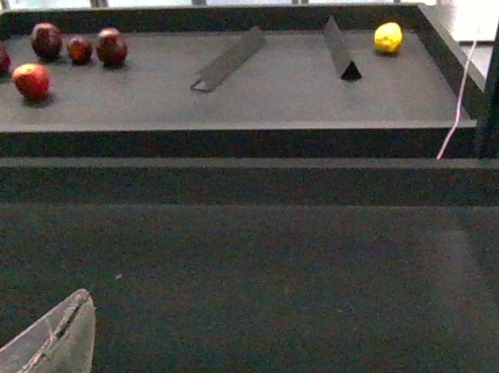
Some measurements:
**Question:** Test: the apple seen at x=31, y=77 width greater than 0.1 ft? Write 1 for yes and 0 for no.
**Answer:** 1

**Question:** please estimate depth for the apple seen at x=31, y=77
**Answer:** 3.8 ft, roughly.

